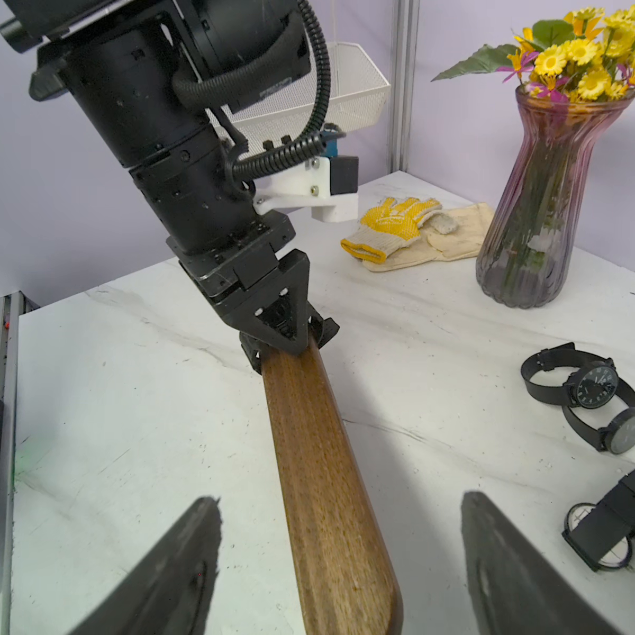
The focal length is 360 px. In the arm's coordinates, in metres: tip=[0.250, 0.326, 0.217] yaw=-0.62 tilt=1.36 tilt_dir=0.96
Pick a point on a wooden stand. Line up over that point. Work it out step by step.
Wooden stand: at (351, 600)
Going straight down, the gripper lands at: (349, 622)
Gap right in the image ~ 0.001 m
Gap up in the image ~ 0.008 m
Image right, in the arm's axes = (cos(yaw), sin(yaw)) = (cos(-0.62), sin(-0.62)) = (0.814, -0.581)
Image up, in the arm's axes = (-sin(yaw), cos(yaw)) = (0.581, 0.814)
Move = gap right * image right + gap up * image up = 0.001 * (0.814, -0.581) + 0.008 * (0.581, 0.814) = (0.005, 0.006) m
Target = tip + move = (0.250, 0.326) + (0.005, 0.006) = (0.255, 0.332) m
Length of the move = sqrt(0.005**2 + 0.006**2) = 0.008 m
Lined up before the move (within 0.02 m)? 0.008 < 0.02, so yes
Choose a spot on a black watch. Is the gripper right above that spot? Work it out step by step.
Black watch: at (615, 440)
Going straight down, the gripper lands at: (349, 622)
Gap right in the image ~ 0.217 m
Gap up in the image ~ 0.123 m
Image right, in the arm's axes = (cos(yaw), sin(yaw)) = (cos(-0.62), sin(-0.62)) = (0.814, -0.581)
Image up, in the arm's axes = (-sin(yaw), cos(yaw)) = (0.581, 0.814)
Move = gap right * image right + gap up * image up = 0.217 * (0.814, -0.581) + 0.123 * (0.581, 0.814) = (0.248, -0.026) m
Target = tip + move = (0.250, 0.326) + (0.248, -0.026) = (0.498, 0.300) m
Length of the move = sqrt(0.248**2 + (-0.026)**2) = 0.249 m
Lined up (within 0.02 m)? 0.249 >= 0.02, so no
